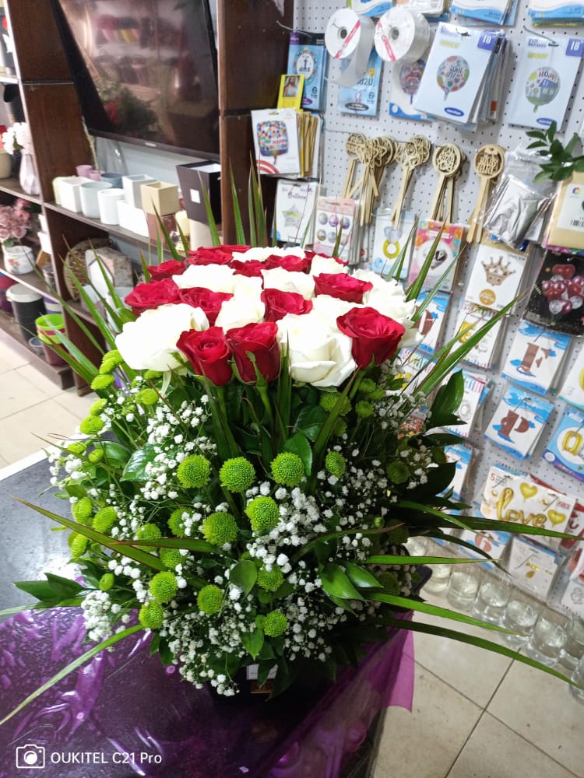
<question>What's the as-the-crow-flies distance from the party banner package seen at (308, 66) to the cardboard box seen at (196, 187) in m?</question>
<answer>0.47 m</answer>
<question>What's the distance to the cardboard box seen at (196, 187) from the camera position in m?</question>
<answer>2.16 m</answer>
